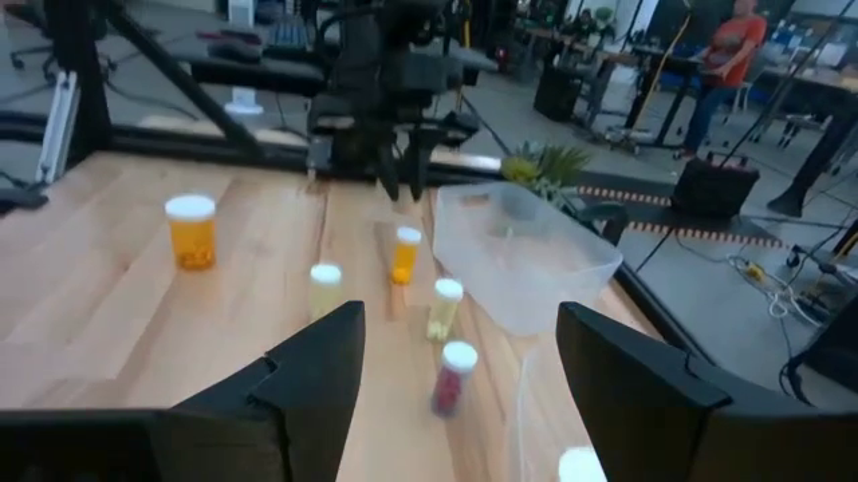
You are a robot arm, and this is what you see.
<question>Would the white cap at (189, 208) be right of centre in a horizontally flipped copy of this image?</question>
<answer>yes</answer>
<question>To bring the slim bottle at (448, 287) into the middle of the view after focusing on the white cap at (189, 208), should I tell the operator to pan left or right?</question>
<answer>right</answer>
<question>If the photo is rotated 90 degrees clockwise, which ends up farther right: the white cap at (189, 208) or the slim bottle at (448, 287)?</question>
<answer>the white cap</answer>
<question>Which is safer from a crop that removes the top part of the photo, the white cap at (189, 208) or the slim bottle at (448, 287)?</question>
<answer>the slim bottle</answer>
